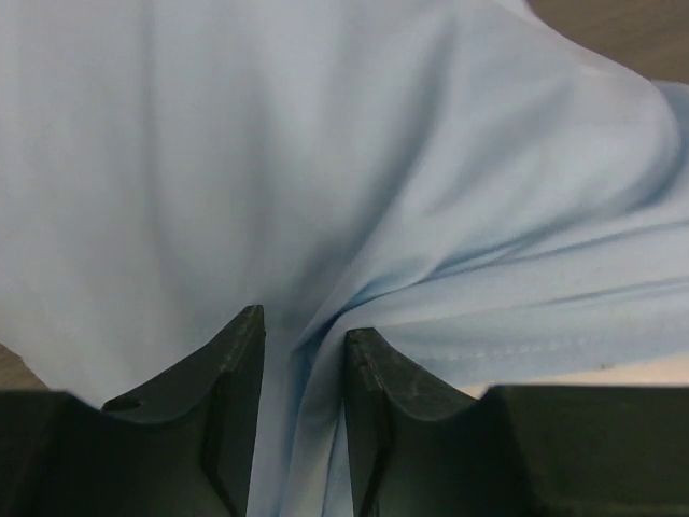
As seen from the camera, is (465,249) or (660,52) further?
(660,52)

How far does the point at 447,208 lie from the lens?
169 millimetres

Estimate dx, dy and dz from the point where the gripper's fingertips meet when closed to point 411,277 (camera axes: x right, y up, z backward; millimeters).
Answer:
(38, 12, -15)

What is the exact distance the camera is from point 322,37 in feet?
0.617

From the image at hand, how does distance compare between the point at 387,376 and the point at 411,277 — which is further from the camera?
the point at 411,277

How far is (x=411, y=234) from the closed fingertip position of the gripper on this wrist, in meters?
0.050

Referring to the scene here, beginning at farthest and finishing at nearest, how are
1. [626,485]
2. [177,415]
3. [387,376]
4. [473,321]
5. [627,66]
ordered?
[627,66], [473,321], [387,376], [177,415], [626,485]

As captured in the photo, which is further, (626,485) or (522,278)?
(522,278)

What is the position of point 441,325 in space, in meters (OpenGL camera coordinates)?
(0.032, -0.023, -0.159)

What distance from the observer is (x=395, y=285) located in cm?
16.2

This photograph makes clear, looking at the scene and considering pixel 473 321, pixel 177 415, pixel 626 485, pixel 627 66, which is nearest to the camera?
pixel 626 485

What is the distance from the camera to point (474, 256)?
169 mm

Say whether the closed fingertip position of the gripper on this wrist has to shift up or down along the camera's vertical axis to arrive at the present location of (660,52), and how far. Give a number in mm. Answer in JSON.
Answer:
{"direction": "up", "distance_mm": 206}

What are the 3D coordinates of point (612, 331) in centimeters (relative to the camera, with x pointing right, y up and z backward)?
(9.3, -2.6, -17.0)

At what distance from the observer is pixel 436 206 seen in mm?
169

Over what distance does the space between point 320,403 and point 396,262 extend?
0.178 feet

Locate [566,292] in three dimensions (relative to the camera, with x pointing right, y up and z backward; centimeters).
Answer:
(7.7, -1.2, -16.7)

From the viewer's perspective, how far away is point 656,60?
44.3 centimetres

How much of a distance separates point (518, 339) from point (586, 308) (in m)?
0.027

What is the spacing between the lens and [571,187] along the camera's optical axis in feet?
0.571

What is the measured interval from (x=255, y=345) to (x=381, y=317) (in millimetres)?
51

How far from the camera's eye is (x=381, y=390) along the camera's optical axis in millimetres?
81

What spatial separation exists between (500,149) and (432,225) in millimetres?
39

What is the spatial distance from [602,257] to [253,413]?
13.1 centimetres

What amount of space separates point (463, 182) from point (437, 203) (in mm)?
13

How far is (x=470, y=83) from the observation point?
179mm

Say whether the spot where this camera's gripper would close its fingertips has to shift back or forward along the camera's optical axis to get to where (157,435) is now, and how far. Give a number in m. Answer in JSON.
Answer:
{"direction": "back", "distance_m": 0.105}
